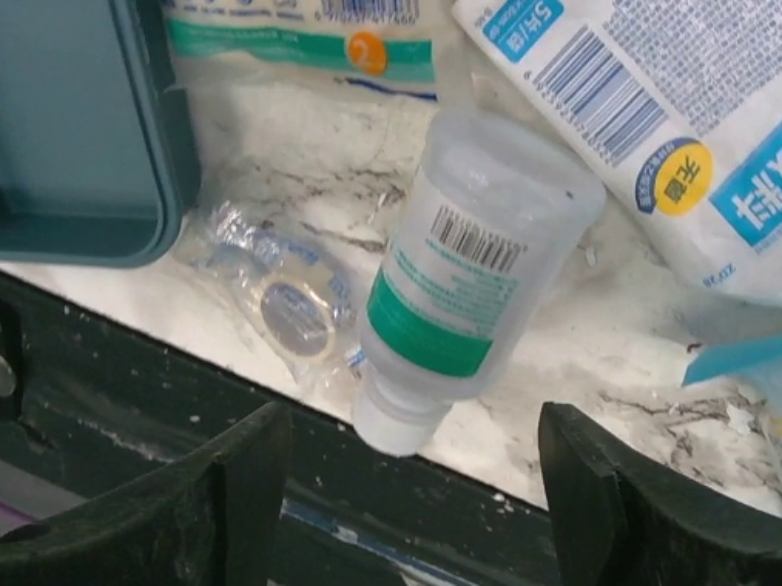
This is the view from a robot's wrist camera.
### If the robot grabbed at the view's centre and missed the teal tray at pixel [74, 167], which way should the next attempt move, right or left? Format: JSON
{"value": "left"}

### Suppose a fan blew on the teal tray at pixel [74, 167] from the side that faces the centre of the picture. Which way would it get pushed, left or right? Format: JSON
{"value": "left"}

